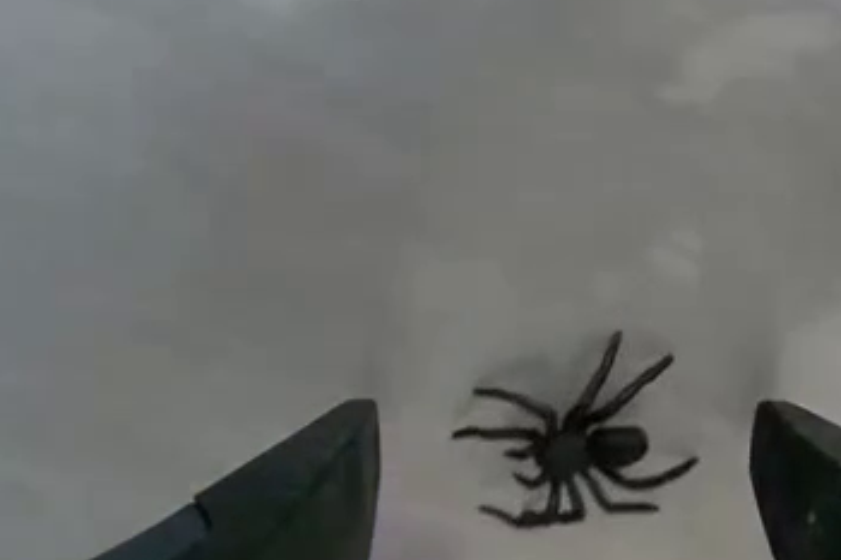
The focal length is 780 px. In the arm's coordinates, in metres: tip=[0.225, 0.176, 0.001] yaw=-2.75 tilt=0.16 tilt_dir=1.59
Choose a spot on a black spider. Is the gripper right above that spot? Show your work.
Black spider: pixel (577, 448)
Going straight down, the gripper lands at: (587, 446)
Gap right in the picture ≈ -0.002 m
Gap up in the picture ≈ 0.000 m
Picture right, in the arm's axes = (cos(yaw), sin(yaw)) = (cos(-2.75), sin(-2.75)) = (-0.924, -0.382)
Picture up, in the arm's axes = (-sin(yaw), cos(yaw)) = (0.382, -0.924)
Move = gap right × picture right + gap up × picture up = -0.002 × (-0.924, -0.382) + 0.000 × (0.382, -0.924) = (0.002, 0.001) m
Goal = tip + move = (0.225, 0.176) + (0.002, 0.001) = (0.227, 0.177) m
Distance to move = √(0.002² + 0.001²) = 0.002 m
Lined up (within 0.02 m)? 0.002 < 0.02, so yes
